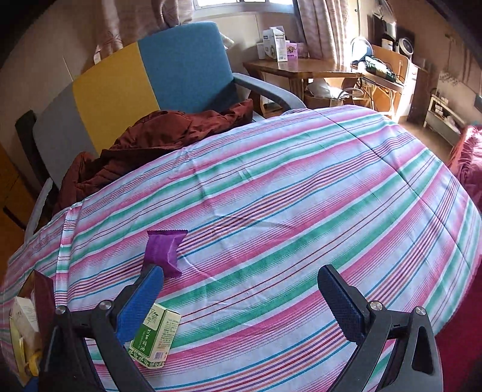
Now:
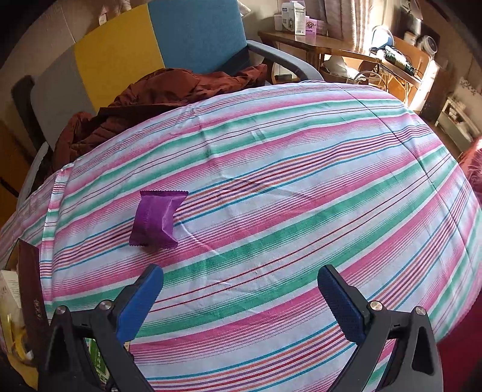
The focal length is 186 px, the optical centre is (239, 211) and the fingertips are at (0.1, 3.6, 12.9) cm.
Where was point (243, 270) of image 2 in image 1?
[237, 292]
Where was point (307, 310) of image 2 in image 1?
[294, 321]
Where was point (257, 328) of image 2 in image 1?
[251, 339]
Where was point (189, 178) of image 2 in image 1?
[187, 218]
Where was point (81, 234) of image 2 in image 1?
[95, 267]
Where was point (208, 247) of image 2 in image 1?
[207, 275]
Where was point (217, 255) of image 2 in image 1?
[214, 281]
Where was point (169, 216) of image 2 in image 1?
[173, 251]
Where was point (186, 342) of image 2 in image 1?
[192, 353]
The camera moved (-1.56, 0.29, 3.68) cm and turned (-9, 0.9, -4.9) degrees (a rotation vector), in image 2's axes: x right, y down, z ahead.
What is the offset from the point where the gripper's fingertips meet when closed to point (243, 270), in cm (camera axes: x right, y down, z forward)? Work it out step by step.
Same point in image 1: (237, 292)
Lens distortion: too large to triangulate
Estimated depth ≈ 16.1 cm
Right of the camera ≈ 0.3 cm
Down from the camera ≈ 5.3 cm
Offset = (right, down, depth) − fingertips = (0.3, 5.3, 16.1) − (0.1, 3.6, 12.9) = (0.2, 1.7, 3.2) cm
Would the fingertips close on that exact spot? no
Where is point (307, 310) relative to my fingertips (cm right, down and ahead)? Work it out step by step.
Same point in image 1: (294, 321)
Lens distortion: too large to triangulate
Estimated depth ≈ 13.7 cm
Right of the camera ≈ 5.9 cm
Down from the camera ≈ 8.6 cm
Offset = (right, down, depth) − fingertips = (5.9, 8.6, 13.7) − (0.1, 3.6, 12.9) = (5.8, 5.0, 0.8) cm
Would the fingertips close on that exact spot? no
